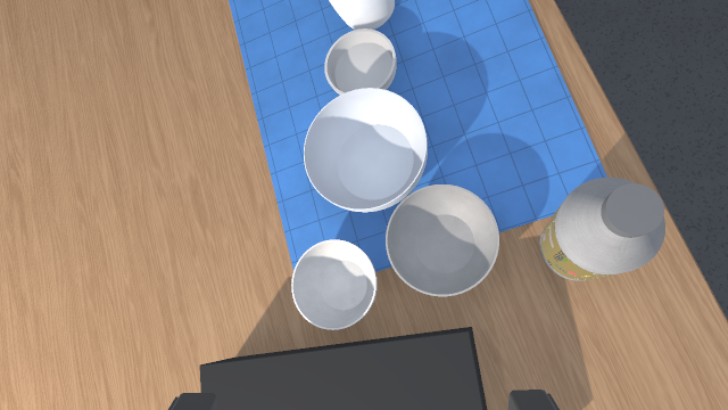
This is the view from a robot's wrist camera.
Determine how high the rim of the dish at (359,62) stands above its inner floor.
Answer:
1.9 centimetres
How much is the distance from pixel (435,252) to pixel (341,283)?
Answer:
10.2 centimetres
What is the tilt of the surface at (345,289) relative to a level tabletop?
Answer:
0°
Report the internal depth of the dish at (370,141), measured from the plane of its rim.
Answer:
4.9 centimetres
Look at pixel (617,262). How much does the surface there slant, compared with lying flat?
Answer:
61°
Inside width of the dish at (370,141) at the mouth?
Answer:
12.4 centimetres
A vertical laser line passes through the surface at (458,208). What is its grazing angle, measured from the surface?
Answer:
51°
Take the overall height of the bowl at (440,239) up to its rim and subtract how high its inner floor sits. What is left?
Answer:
3.6 centimetres
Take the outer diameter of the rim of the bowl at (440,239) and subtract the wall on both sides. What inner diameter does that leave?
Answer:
10.2 centimetres
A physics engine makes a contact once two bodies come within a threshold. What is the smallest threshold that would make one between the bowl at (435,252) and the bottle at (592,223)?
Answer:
3.8 centimetres
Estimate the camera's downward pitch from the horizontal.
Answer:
71°
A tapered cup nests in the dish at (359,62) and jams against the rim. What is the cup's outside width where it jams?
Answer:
7.5 centimetres
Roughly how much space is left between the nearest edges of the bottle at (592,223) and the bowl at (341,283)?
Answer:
15.6 centimetres
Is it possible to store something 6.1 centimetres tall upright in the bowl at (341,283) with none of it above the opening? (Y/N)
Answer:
N
